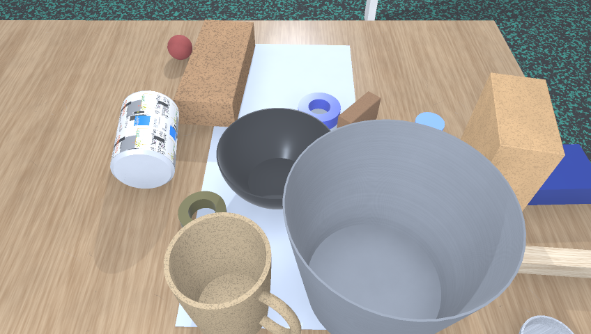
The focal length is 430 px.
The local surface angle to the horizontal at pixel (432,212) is 81°.
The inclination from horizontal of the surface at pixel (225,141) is 80°.
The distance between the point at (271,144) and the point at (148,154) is 16 centimeters.
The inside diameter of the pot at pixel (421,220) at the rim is 19 centimeters.
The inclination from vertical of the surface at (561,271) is 0°.
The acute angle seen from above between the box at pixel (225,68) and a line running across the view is 85°.
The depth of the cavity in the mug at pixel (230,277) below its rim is 10 centimeters.
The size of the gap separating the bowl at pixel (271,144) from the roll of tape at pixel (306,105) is 5 centimeters.
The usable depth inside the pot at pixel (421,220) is 15 centimeters.
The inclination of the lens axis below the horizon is 51°.
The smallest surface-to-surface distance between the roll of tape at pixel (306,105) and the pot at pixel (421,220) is 16 centimeters.
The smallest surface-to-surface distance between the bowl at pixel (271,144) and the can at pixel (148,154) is 6 centimeters.
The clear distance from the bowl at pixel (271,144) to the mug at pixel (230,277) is 5 centimeters.
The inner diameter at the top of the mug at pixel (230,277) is 8 centimeters.
